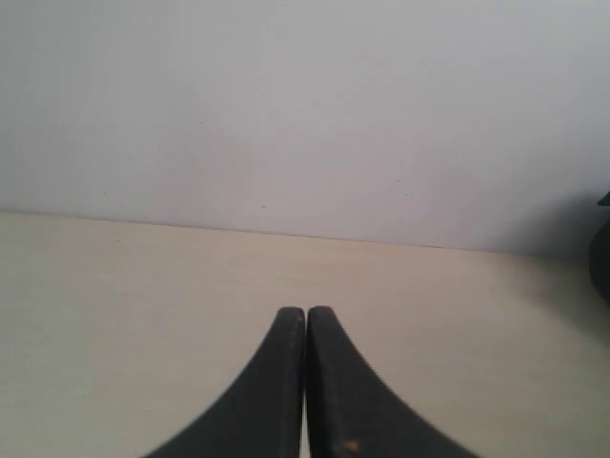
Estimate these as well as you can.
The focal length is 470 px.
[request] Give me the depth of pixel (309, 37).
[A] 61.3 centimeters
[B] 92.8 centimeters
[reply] A
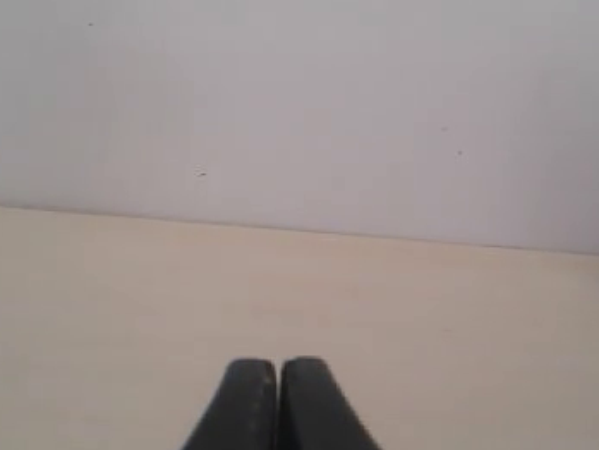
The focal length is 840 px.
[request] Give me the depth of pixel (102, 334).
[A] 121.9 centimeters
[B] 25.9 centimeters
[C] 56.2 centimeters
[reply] C
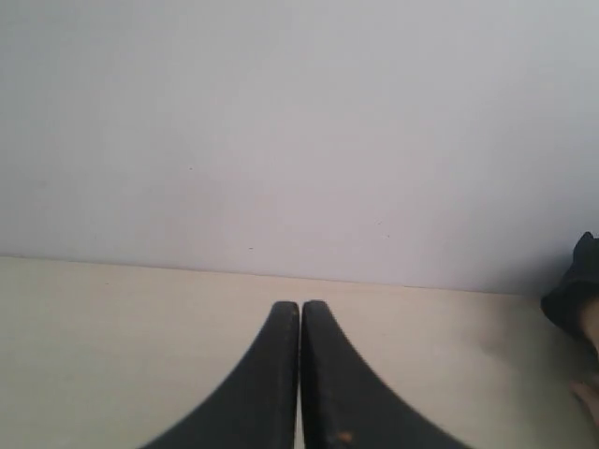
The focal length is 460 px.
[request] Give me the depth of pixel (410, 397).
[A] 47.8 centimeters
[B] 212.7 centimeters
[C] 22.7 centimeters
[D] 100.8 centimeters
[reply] A
